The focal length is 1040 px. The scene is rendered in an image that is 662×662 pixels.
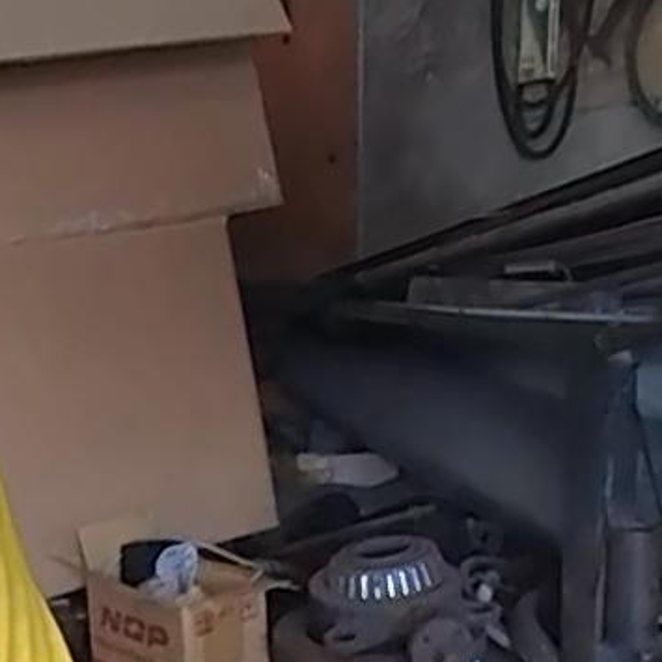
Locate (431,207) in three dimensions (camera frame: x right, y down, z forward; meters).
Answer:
(0.187, -0.229, 1.937)

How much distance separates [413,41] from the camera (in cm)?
193.3

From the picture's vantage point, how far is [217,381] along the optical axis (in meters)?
1.353

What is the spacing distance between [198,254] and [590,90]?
2.051ft

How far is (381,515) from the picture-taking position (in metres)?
1.695

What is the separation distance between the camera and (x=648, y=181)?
3.683 ft

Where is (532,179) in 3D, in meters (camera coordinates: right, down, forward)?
(0.319, -0.240, 1.644)

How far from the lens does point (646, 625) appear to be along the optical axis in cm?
100.6

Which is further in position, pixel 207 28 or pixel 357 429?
pixel 357 429

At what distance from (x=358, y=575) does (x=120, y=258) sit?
1.754ft

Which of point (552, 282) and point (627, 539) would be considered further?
point (552, 282)

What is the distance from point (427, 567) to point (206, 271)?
501 millimetres

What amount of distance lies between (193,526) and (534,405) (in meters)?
0.505

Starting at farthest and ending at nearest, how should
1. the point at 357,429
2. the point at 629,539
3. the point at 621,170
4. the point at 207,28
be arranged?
the point at 357,429 → the point at 207,28 → the point at 621,170 → the point at 629,539

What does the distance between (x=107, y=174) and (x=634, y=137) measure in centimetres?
72.6

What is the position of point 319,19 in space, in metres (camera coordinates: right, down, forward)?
(-0.022, -0.614, 2.069)

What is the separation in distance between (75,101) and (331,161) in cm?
83.0

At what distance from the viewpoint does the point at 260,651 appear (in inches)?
44.25

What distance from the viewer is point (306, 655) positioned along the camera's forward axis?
1.058 meters

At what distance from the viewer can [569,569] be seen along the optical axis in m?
1.020

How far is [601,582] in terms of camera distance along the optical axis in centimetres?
96.9

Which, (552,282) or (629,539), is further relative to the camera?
(552,282)

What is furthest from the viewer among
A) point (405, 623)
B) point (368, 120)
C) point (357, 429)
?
point (368, 120)
